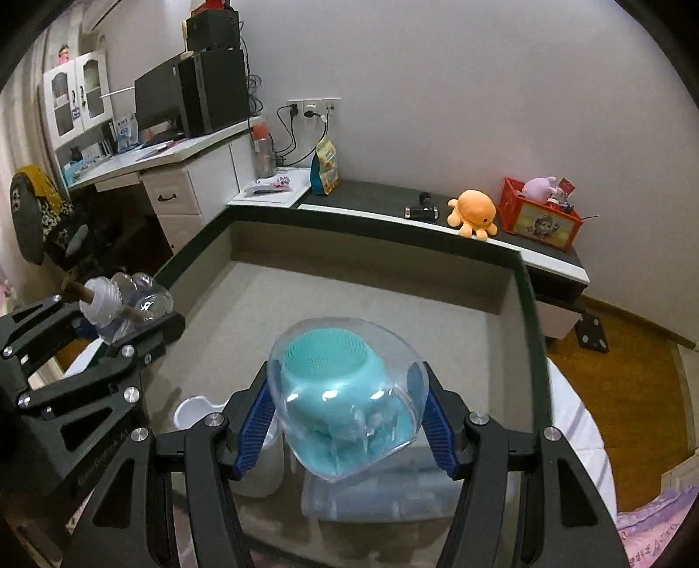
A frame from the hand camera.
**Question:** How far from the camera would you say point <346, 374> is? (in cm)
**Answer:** around 9.3 centimetres

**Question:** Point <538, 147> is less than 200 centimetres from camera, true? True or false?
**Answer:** true

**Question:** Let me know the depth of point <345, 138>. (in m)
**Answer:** around 1.004 metres

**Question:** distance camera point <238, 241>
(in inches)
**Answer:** around 10.1 inches

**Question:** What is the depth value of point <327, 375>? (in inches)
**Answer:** around 3.6 inches

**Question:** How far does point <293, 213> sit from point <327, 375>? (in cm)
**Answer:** around 17.6 centimetres

